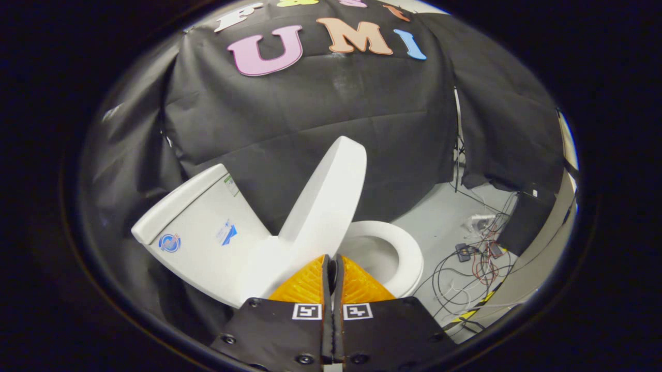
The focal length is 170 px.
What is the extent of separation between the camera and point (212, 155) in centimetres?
51.2

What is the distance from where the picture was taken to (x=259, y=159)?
58.8 centimetres

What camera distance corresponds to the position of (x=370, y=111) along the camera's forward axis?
60.3cm

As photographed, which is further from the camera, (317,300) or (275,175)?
(275,175)

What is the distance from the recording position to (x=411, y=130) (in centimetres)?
69.2

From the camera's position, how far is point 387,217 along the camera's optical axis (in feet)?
3.006

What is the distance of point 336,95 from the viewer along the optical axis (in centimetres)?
53.9

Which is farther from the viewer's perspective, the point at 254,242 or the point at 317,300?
the point at 254,242

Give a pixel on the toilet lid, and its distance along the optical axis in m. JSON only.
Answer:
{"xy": [325, 201], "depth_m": 0.137}

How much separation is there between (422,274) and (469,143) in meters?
0.999

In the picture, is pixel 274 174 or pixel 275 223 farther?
pixel 275 223

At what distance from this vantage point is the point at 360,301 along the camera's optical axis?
0.074m

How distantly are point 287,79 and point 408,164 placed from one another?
2.271 feet

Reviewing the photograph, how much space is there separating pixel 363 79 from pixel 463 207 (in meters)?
1.019

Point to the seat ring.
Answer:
(408, 253)

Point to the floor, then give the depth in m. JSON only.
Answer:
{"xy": [439, 217], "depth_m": 0.873}

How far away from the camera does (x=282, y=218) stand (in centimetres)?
73.0

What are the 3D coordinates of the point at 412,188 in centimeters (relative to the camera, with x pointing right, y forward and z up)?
(42.6, 87.1, 2.5)

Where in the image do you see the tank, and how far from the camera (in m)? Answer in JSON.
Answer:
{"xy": [199, 227], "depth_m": 0.268}

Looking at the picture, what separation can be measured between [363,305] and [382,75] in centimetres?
80.8

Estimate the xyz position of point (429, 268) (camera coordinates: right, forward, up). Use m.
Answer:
(0.423, 0.602, -0.393)
